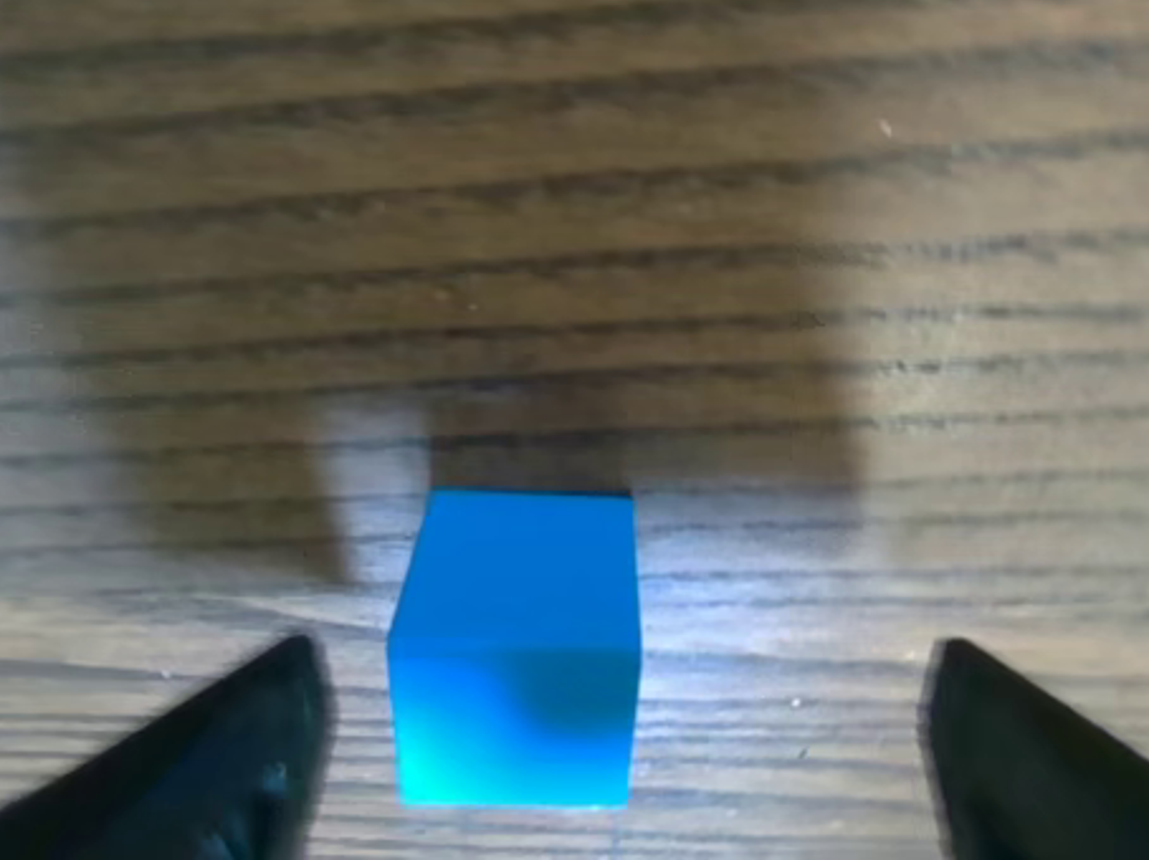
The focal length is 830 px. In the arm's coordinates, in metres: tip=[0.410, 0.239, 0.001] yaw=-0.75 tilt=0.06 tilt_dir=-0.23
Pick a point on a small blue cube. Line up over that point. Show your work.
Small blue cube: at (512, 643)
Where the gripper would land: (626, 667)
Offset right in the picture ≈ -0.012 m
Offset up in the picture ≈ 0.012 m
Picture right, in the arm's axes = (cos(yaw), sin(yaw)) = (cos(-0.75), sin(-0.75)) = (0.732, -0.682)
Picture up, in the arm's axes = (-sin(yaw), cos(yaw)) = (0.682, 0.732)
Move = offset right × picture right + offset up × picture up = -0.012 × (0.732, -0.682) + 0.012 × (0.682, 0.732) = (-0.001, 0.017) m
New position = tip + move = (0.410, 0.239) + (-0.001, 0.017) = (0.409, 0.256) m
Length of the move = √((-0.001)² + 0.017²) = 0.017 m
Already lined up (within 0.02 m)? 0.017 < 0.02, so yes
